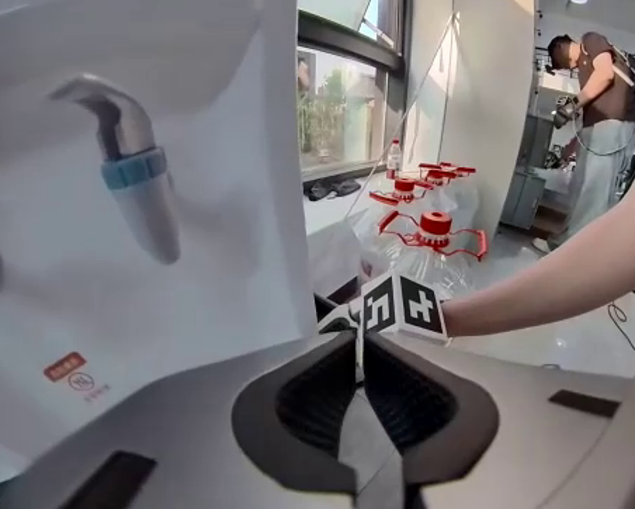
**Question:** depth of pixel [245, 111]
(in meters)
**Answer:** Roughly 0.102m.

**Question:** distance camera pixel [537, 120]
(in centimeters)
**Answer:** Roughly 90.0cm.

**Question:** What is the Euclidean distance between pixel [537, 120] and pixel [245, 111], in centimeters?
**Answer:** Roughly 210.4cm.

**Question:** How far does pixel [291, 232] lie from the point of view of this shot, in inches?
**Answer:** Roughly 6.3in.

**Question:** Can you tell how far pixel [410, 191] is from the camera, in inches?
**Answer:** Roughly 23.4in.

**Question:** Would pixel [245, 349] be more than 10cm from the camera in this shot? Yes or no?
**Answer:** Yes.

